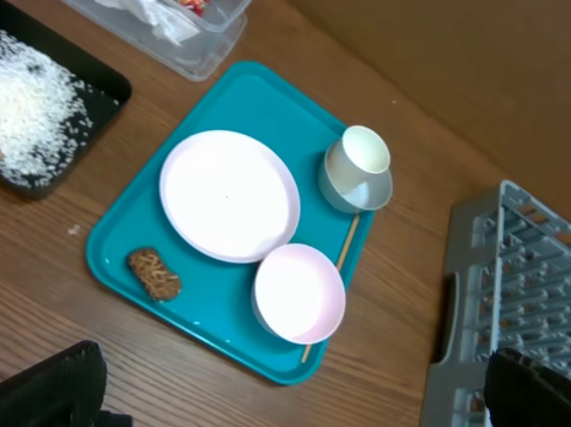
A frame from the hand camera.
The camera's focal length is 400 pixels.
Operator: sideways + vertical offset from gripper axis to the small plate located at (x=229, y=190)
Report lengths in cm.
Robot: 9.0 to the left, 12.2 down
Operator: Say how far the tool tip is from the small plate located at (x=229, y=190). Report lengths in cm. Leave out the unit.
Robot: 44.6
